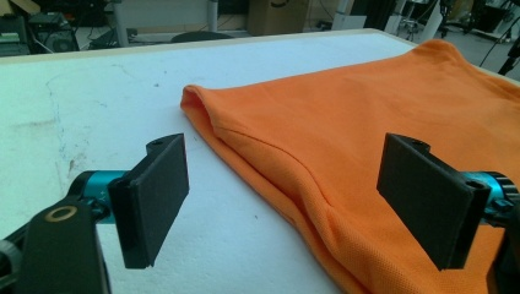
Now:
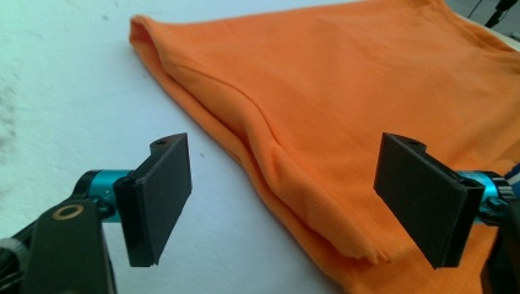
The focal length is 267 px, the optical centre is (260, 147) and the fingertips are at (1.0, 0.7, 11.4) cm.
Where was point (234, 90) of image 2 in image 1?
[283, 152]
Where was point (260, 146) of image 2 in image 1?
[315, 209]
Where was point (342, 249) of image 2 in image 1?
out of view
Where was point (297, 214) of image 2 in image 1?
[361, 282]
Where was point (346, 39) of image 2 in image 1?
[375, 97]
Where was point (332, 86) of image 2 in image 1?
[371, 144]
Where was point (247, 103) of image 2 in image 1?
[296, 165]
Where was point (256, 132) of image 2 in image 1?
[310, 195]
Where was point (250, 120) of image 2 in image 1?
[302, 182]
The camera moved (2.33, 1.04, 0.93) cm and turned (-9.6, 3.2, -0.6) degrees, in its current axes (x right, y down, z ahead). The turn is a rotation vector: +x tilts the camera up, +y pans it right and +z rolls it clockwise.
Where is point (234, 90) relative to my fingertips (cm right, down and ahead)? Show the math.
In image 1: (283, 152)
Lens distortion: small
With the camera's turn undone = (283, 152) rotated by (9.6, -3.2, 0.6) degrees = (268, 107)
Disparity in x = 268 - 234 = 34 px
Pixels from centre = 268 - 260 = 8 px
Depth = (focal length × move right - pixels from centre × move ahead) / disparity = (267 × 2.33 - 8 × 0.93) / 34 = (622.11 - 7.44) / 34 = 614.67 / 34 = 18.1 cm
Right of the camera = (x - centre x) × depth / focal length = (234 - 260) × 18.1 / 267 = -1.8 cm
Down from the camera = (y - centre y) × depth / focal length = (90 - 147) × 18.1 / 267 = -3.9 cm
From the fingertips = (right, down, depth) - fingertips = (-1.8, -3.9, 18.1) - (1.0, 0.7, 11.4) = (-2.8, -4.6, 6.7) cm
Would the fingertips close on that exact spot? no
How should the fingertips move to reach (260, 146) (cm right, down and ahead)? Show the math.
In image 1: (315, 209)
Lens distortion: small
With the camera's turn undone = (315, 209) rotated by (9.6, -3.2, 0.6) degrees = (298, 163)
Disparity in x = 298 - 260 = 38 px
Pixels from centre = 298 - 260 = 38 px
Depth = (focal length × move right - pixels from centre × move ahead) / disparity = (267 × 2.33 - 38 × 0.93) / 38 = (622.11 - 35.34) / 38 = 586.77 / 38 = 15.4 cm
Right of the camera = (x - centre x) × depth / focal length = (260 - 260) × 15.4 / 267 = 0.0 cm
Down from the camera = (y - centre y) × depth / focal length = (146 - 147) × 15.4 / 267 = -0.1 cm
From the fingertips = (right, down, depth) - fingertips = (0.0, -0.1, 15.4) - (1.0, 0.7, 11.4) = (-1.0, -0.8, 4.0) cm
Would the fingertips close on that exact spot? no
